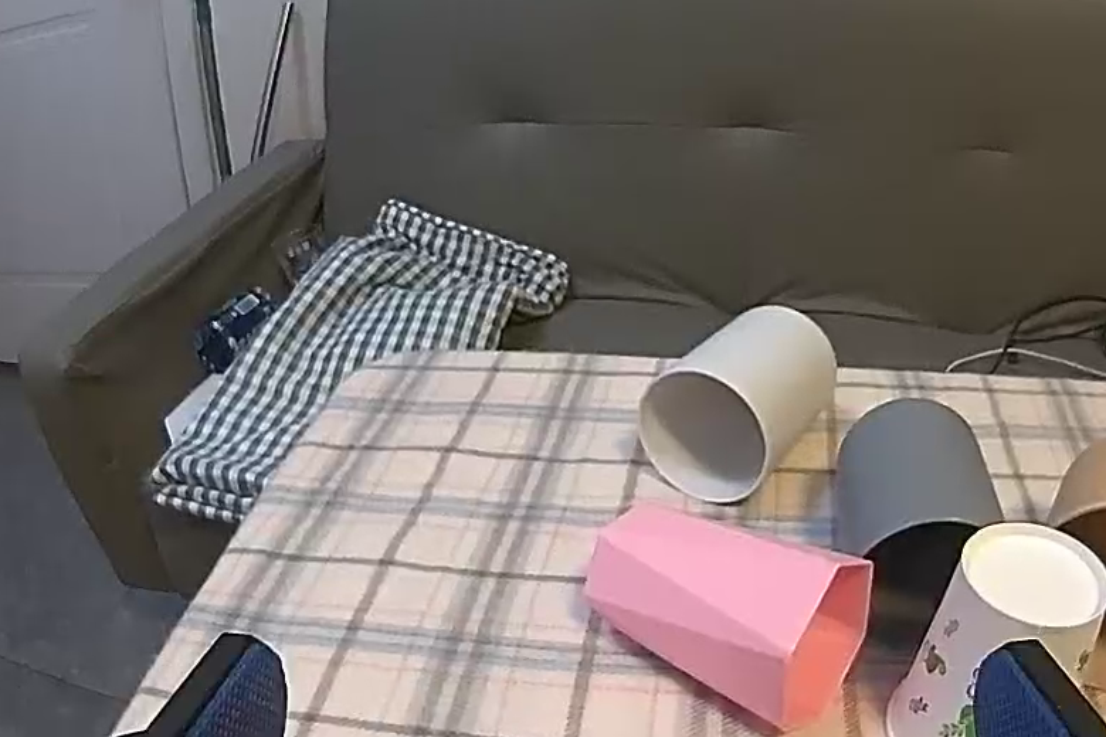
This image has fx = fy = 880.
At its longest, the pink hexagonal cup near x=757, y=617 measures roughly 106mm.
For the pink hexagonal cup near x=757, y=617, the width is 57mm.
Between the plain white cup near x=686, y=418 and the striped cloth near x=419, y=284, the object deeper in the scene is the striped cloth.
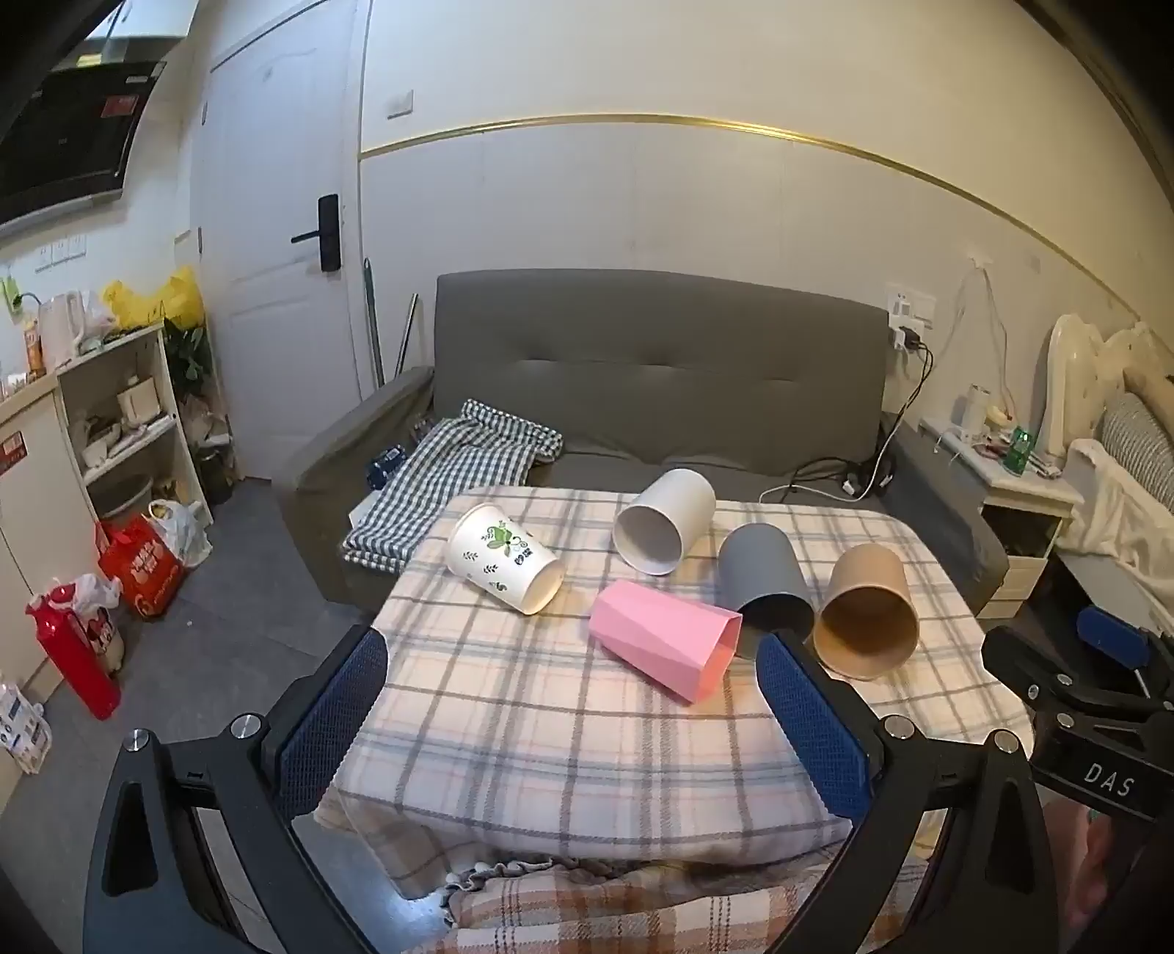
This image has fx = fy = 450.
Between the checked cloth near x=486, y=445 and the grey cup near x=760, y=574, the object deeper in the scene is the checked cloth.
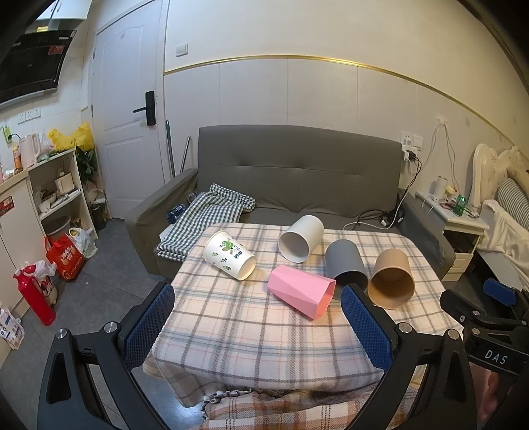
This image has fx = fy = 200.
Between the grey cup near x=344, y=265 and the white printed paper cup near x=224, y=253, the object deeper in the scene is the white printed paper cup.
